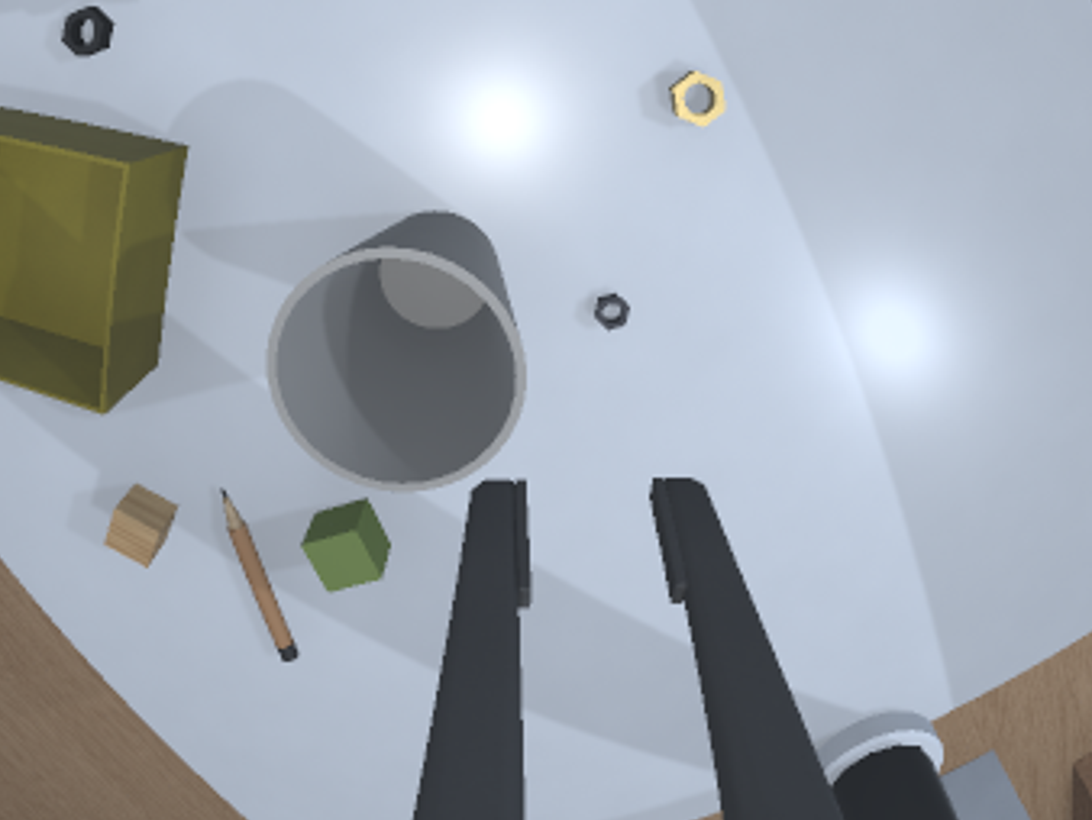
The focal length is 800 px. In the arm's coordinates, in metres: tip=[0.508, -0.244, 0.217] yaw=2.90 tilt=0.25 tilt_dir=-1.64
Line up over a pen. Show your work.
Pen: at (260, 582)
Spot straight below the gripper: (548, 205)
Gap right in the image ≈ -0.140 m
Gap up in the image ≈ -0.185 m
Image right, in the arm's axes = (cos(yaw), sin(yaw)) = (cos(2.90), sin(2.90)) = (-0.971, 0.239)
Image up, in the arm's axes = (-sin(yaw), cos(yaw)) = (-0.239, -0.971)
Move = gap right × image right + gap up × image up = -0.140 × (-0.971, 0.239) + (-0.185) × (-0.239, -0.971) = (0.180, 0.146) m
Target = tip + move = (0.508, -0.244) + (0.180, 0.146) = (0.688, -0.098) m
Distance to move = √(0.180² + 0.146²) = 0.232 m
Lined up before the move (within 0.02 m)? 0.232 ≥ 0.02, so no
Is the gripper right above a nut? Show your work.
Nut: at (618, 317)
Spot straight below the gripper: (548, 205)
Gap right in the image ≈ 0.030 m
Gap up in the image ≈ -0.046 m
Image right, in the arm's axes = (cos(yaw), sin(yaw)) = (cos(2.90), sin(2.90)) = (-0.971, 0.239)
Image up, in the arm's axes = (-sin(yaw), cos(yaw)) = (-0.239, -0.971)
Move = gap right × image right + gap up × image up = 0.030 × (-0.971, 0.239) + (-0.046) × (-0.239, -0.971) = (-0.018, 0.052) m
Target = tip + move = (0.508, -0.244) + (-0.018, 0.052) = (0.490, -0.192) m
Distance to move = √((-0.018)² + 0.052²) = 0.055 m
Lined up (within 0.02 m)? 0.055 ≥ 0.02, so no
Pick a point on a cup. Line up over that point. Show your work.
Cup: at (402, 356)
Spot straight below the gripper: (548, 205)
Gap right in the image ≈ -0.056 m
Gap up in the image ≈ -0.053 m
Image right, in the arm's axes = (cos(yaw), sin(yaw)) = (cos(2.90), sin(2.90)) = (-0.971, 0.239)
Image up, in the arm's axes = (-sin(yaw), cos(yaw)) = (-0.239, -0.971)
Move = gap right × image right + gap up × image up = -0.056 × (-0.971, 0.239) + (-0.053) × (-0.239, -0.971) = (0.067, 0.038) m
Target = tip + move = (0.508, -0.244) + (0.067, 0.038) = (0.575, -0.206) m
Distance to move = √(0.067² + 0.038²) = 0.077 m
Lined up before the move (within 0.02 m)? 0.077 ≥ 0.02, so no
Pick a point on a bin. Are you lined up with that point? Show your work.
Bin: at (46, 250)
Spot straight below the gripper: (548, 205)
Gap right in the image ≈ -0.227 m
Gap up in the image ≈ -0.014 m
Image right, in the arm's axes = (cos(yaw), sin(yaw)) = (cos(2.90), sin(2.90)) = (-0.971, 0.239)
Image up, in the arm's axes = (-sin(yaw), cos(yaw)) = (-0.239, -0.971)
Move = gap right × image right + gap up × image up = -0.227 × (-0.971, 0.239) + (-0.014) × (-0.239, -0.971) = (0.224, -0.041) m
Target = tip + move = (0.508, -0.244) + (0.224, -0.041) = (0.732, -0.285) m
Distance to move = √(0.224² + (-0.041)²) = 0.228 m
Lined up (within 0.02 m)? 0.228 ≥ 0.02, so no
